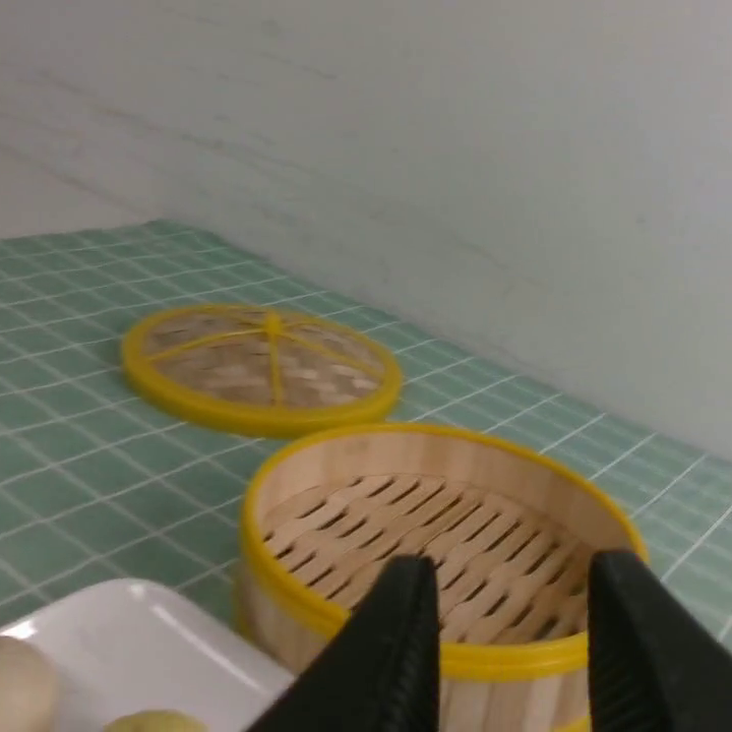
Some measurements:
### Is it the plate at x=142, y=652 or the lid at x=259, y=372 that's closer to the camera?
plate

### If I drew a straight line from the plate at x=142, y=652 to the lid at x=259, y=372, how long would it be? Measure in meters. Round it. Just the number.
0.30

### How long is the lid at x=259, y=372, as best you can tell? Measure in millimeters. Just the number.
220

